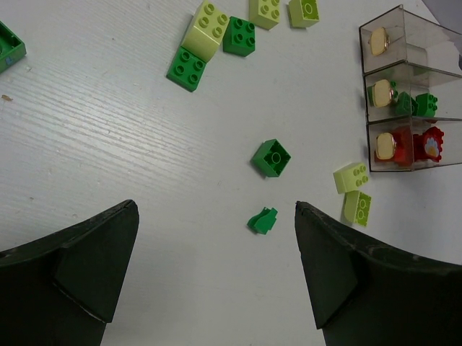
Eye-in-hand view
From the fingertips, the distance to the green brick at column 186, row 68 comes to 7.3 in.
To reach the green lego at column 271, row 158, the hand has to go right.
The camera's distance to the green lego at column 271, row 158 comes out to 12.7 in.
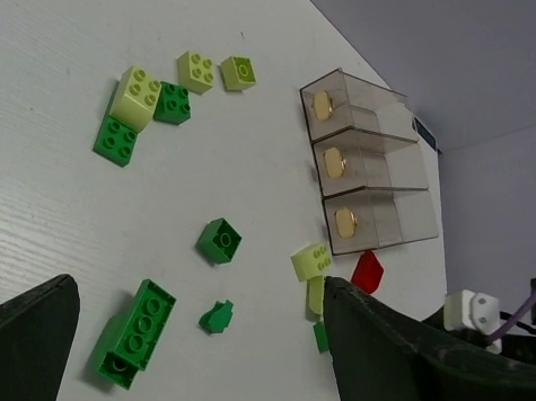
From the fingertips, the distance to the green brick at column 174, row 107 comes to 11.9 in.
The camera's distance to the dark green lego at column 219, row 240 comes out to 16.8 in.
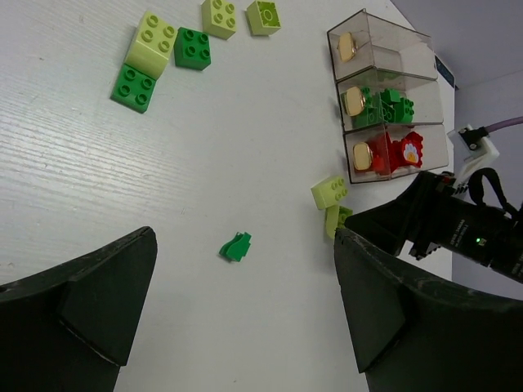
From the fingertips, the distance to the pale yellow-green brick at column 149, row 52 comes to 8.4 in.
